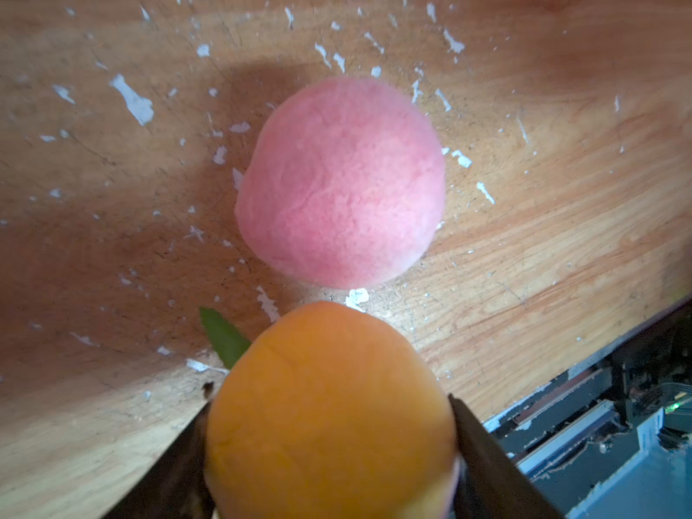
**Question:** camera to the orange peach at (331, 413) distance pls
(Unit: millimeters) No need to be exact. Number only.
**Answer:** 70

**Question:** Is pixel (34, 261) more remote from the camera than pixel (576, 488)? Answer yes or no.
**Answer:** no

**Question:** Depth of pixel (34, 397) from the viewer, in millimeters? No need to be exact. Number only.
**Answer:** 113

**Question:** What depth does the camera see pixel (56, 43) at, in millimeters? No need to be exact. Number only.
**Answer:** 104

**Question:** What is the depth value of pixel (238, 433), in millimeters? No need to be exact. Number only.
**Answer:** 70

